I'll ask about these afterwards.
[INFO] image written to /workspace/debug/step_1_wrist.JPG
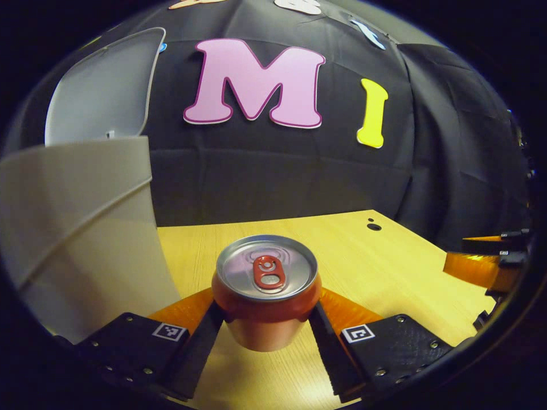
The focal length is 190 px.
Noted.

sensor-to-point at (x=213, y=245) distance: 428 millimeters.
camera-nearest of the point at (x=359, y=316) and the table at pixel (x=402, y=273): The point at (x=359, y=316).
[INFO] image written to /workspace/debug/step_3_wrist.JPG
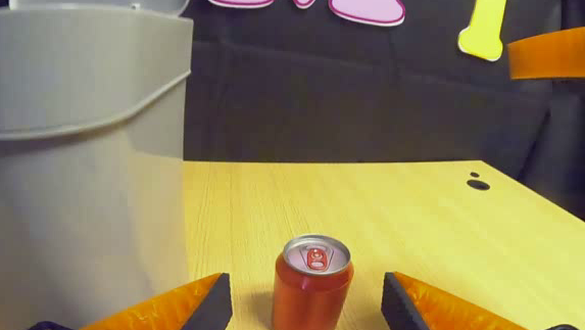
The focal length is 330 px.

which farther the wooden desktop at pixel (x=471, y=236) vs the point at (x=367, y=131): The point at (x=367, y=131).
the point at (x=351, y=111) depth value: 612 millimeters.
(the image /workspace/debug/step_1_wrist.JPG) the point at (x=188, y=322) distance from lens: 72 millimeters.
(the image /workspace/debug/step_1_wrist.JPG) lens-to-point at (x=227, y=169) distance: 445 millimeters.
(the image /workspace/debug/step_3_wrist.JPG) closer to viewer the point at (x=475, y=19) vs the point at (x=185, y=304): The point at (x=185, y=304).
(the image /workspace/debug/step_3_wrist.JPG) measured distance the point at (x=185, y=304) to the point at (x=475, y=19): 725 millimeters.
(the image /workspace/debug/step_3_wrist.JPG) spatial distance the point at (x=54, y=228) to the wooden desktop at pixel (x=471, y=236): 522 millimeters.
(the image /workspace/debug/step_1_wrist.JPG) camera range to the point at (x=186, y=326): 67 millimeters.
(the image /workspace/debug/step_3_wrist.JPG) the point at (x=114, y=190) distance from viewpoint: 124 millimeters.
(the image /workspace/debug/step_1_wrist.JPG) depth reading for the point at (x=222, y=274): 87 millimeters.
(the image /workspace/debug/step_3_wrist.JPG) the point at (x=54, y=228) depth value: 105 millimeters.
